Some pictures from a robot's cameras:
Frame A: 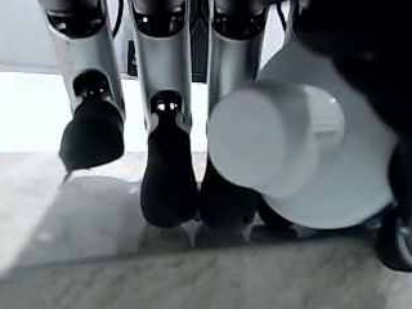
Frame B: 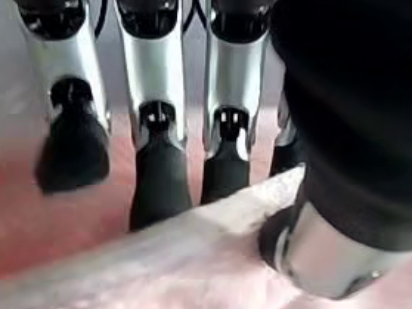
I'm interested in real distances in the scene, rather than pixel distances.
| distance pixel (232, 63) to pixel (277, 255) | 0.06 meters |
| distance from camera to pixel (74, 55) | 0.14 meters |
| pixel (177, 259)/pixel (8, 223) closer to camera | Pixel (177, 259) |
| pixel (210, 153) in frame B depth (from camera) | 0.16 meters |
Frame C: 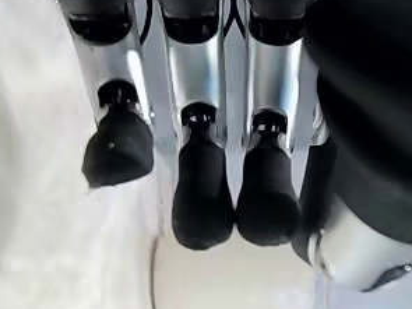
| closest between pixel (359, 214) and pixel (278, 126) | Pixel (359, 214) |
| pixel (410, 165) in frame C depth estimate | 0.07 meters |
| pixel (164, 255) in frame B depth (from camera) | 0.13 meters |
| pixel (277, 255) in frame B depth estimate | 0.12 meters |
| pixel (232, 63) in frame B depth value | 0.14 meters |
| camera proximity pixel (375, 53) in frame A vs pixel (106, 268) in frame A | Pixel (375, 53) in frame A |
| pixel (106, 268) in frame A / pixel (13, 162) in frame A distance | 0.08 meters |
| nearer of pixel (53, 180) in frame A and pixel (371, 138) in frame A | Pixel (371, 138) in frame A |
